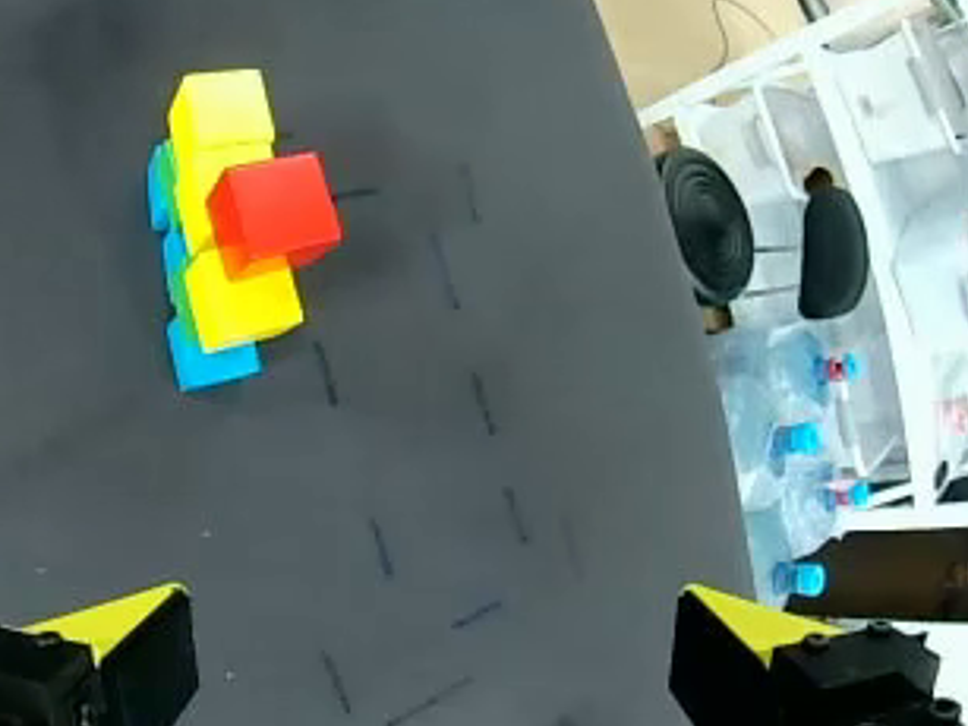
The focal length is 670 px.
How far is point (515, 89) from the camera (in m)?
0.41
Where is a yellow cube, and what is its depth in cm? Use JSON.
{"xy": [253, 307], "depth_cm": 21.2}
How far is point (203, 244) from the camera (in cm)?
21.0
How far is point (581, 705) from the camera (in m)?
0.37
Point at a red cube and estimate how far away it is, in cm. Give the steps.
Pixel: (272, 213)
Opposite edges: (215, 227), (333, 203)
Size in the image = √((333 − 215)² + (227 − 203)²) = 120 px
Physical size ≈ 3.7 cm
Depth = focal length × physical size ÷ size in the image = 670 × 3.7 ÷ 120 = 20.7 cm
